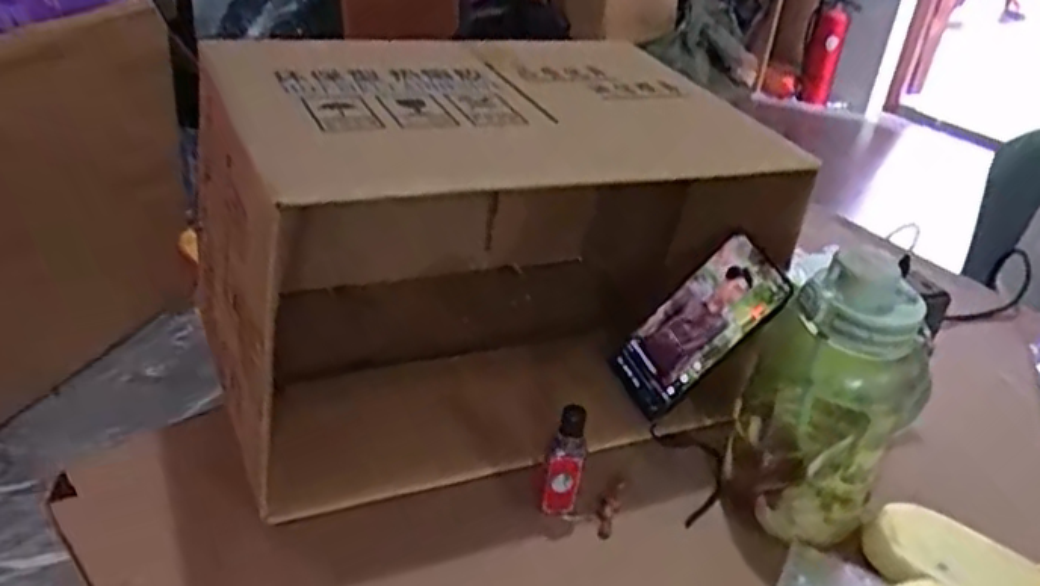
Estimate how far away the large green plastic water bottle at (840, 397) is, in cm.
62.2
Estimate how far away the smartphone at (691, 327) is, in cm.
72.3
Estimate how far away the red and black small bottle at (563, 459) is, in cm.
63.2
